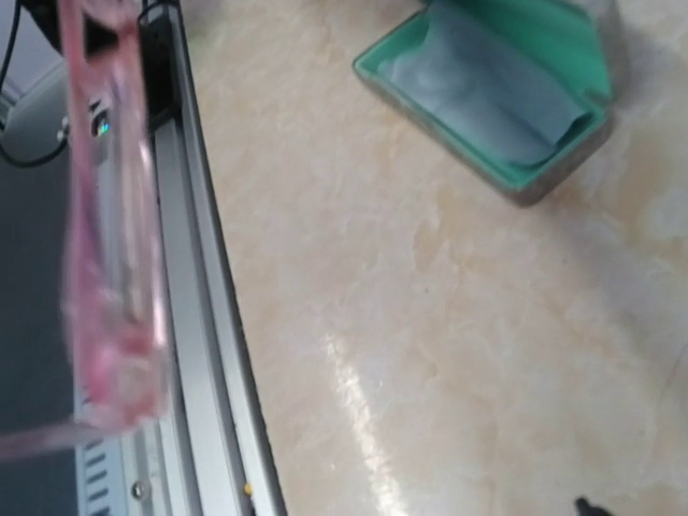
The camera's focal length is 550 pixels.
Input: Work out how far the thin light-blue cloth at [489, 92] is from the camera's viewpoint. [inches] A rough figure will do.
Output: ~11 in.
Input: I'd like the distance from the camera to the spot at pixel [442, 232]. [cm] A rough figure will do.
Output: ~27 cm.
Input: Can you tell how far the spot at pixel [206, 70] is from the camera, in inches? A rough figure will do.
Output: ~18 in.
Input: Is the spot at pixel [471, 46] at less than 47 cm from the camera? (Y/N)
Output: Y.
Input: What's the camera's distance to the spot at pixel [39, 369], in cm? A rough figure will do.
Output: ~36 cm.
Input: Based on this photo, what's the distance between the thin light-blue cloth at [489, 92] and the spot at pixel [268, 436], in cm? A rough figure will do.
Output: ~21 cm.
